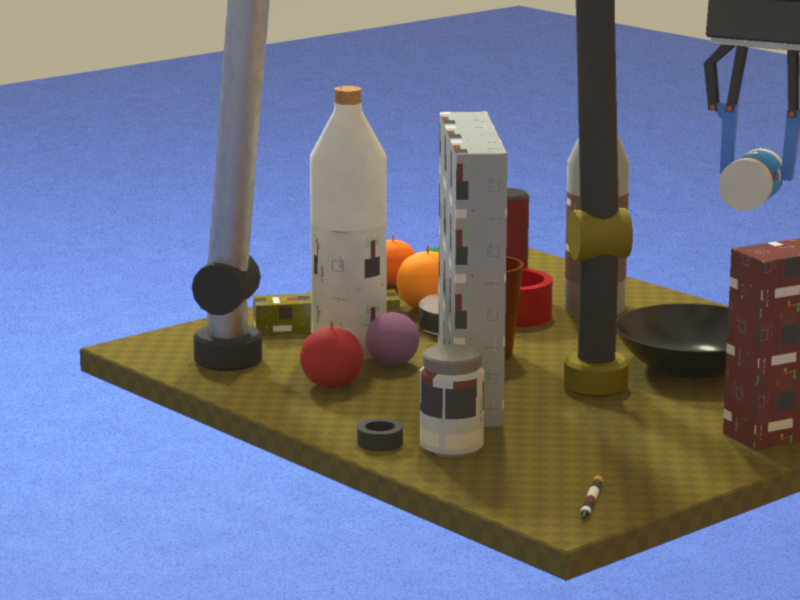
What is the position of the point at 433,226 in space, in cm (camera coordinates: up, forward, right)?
(18.4, 571.8, 8.4)

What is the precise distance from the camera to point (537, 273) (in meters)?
2.814

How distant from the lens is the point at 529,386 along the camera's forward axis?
2.553m

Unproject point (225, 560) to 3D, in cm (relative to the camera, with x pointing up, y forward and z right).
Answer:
(-42.5, 371.8, -28.5)

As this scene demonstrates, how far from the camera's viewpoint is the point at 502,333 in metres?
2.396

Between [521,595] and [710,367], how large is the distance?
1.129 meters

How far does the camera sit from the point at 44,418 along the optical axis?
171.90 inches

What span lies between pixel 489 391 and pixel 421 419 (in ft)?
0.338

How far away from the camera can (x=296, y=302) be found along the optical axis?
8.948 ft

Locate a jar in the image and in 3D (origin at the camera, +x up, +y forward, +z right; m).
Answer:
[452,400], at (-0.102, 2.315, 0.053)

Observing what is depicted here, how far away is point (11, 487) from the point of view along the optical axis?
4.025 meters

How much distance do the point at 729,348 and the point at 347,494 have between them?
1702 millimetres

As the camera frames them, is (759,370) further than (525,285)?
No

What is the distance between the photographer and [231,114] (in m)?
2.525

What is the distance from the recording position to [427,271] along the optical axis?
2787 mm

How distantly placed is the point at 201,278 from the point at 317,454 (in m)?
0.314

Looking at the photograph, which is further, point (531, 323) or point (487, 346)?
point (531, 323)

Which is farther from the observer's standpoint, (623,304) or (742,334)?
(623,304)
